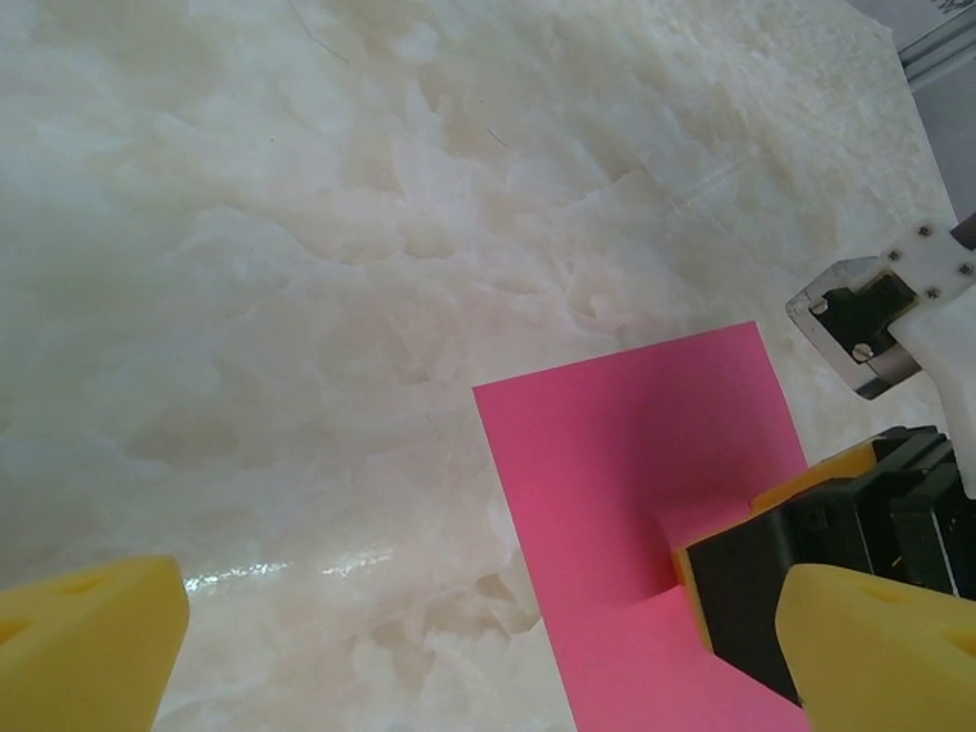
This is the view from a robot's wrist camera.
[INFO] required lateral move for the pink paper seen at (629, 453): Right
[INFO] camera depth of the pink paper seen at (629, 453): 239 mm
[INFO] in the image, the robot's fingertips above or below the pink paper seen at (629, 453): Below
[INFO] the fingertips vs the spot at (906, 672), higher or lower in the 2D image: Higher
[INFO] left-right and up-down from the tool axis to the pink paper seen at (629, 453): Right by 58 mm and down by 63 mm
